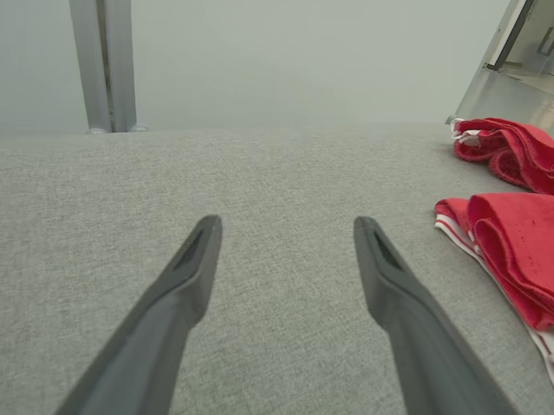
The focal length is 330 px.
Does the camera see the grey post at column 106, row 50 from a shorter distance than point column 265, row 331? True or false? false
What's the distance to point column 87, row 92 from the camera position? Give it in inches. 20.4 in
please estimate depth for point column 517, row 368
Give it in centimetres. 16.5 cm
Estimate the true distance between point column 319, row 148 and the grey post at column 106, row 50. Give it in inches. 15.4 in
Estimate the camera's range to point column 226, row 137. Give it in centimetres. 33.3 cm
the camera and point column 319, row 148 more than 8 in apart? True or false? true
